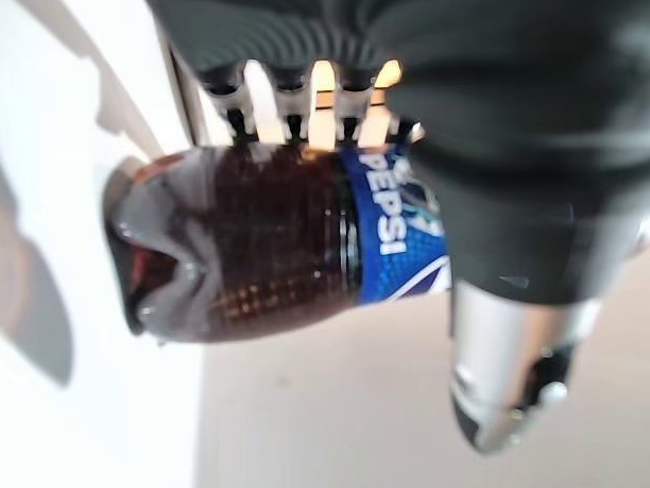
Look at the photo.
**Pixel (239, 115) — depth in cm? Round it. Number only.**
15

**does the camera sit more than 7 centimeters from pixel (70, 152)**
Yep.

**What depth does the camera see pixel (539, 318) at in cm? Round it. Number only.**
7

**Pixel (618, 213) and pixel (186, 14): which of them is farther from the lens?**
pixel (186, 14)

